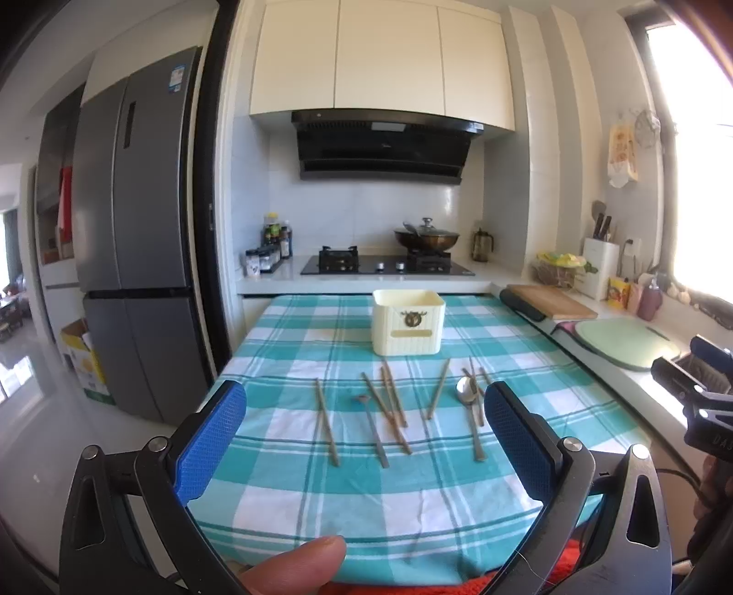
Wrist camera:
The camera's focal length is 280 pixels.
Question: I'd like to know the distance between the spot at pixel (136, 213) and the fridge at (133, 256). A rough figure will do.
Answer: 7 inches

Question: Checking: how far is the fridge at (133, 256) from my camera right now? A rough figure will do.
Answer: 36 inches

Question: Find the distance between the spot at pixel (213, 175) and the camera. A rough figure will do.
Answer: 33 inches

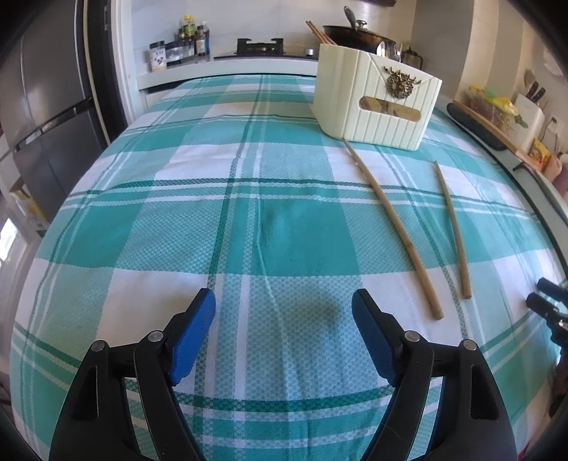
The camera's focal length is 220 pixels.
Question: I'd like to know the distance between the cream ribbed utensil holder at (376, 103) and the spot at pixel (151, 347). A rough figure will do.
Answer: 12 inches

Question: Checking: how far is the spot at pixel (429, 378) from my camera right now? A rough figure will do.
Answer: 2 inches

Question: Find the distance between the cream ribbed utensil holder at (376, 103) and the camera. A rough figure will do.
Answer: 9 inches

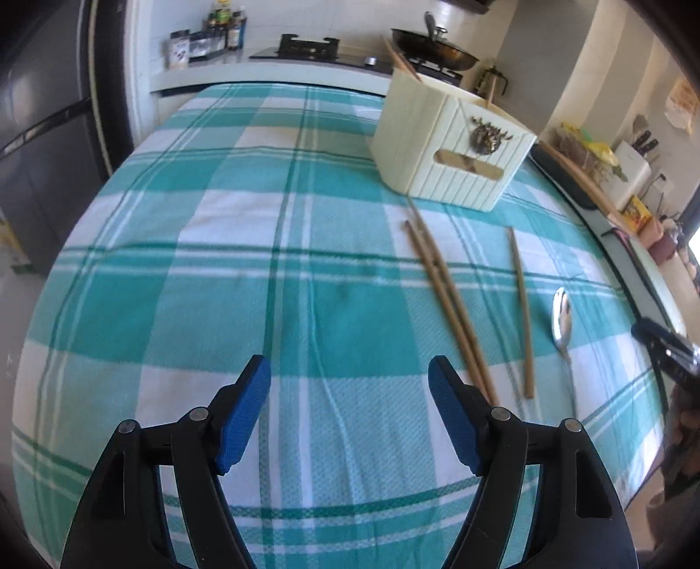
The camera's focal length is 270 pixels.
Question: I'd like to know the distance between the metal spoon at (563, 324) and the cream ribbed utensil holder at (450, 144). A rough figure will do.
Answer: 8 inches

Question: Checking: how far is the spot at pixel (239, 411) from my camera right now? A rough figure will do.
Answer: 3 inches

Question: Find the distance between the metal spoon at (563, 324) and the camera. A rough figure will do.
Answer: 8 inches

